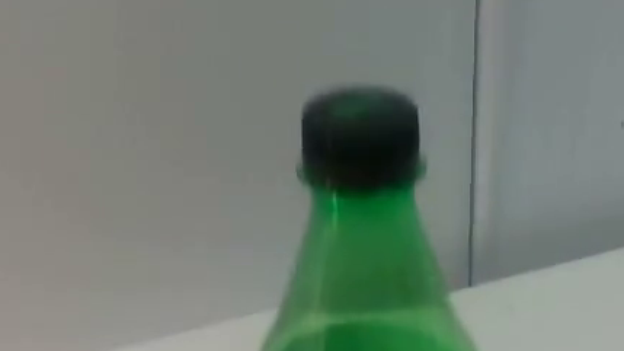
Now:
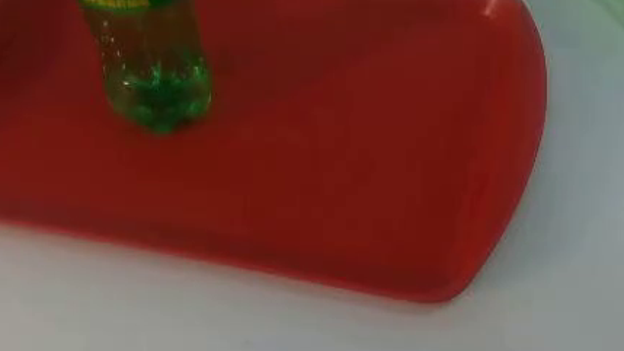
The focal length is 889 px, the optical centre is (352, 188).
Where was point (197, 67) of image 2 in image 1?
out of view
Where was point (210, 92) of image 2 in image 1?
out of view
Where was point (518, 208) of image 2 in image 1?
out of view
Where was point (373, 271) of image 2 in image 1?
out of view
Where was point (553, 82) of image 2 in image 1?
out of view
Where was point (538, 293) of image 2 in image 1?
out of view
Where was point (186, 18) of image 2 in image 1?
out of view
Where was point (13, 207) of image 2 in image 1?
out of view
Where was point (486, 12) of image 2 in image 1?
out of view
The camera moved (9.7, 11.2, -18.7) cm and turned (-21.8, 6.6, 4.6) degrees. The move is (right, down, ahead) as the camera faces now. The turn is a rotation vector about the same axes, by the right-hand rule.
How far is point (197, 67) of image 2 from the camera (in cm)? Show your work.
In image 1: out of view, so can't triangulate
Depth ≈ 53.3 cm
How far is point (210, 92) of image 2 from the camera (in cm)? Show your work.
In image 1: out of view, so can't triangulate
Depth ≈ 55.2 cm
